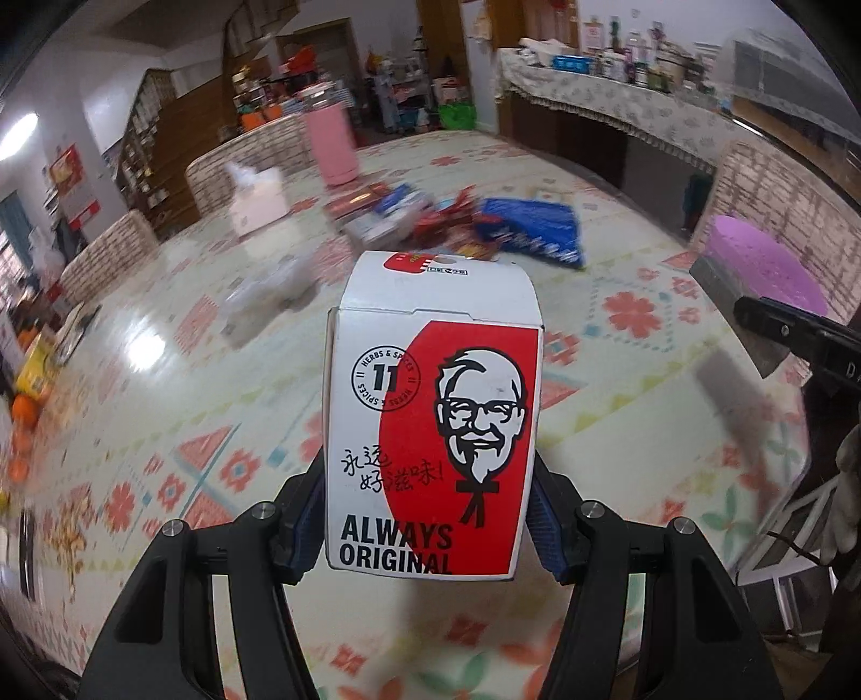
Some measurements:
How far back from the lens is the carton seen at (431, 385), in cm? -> 8.2 centimeters
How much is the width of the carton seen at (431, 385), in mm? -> 55 millimeters
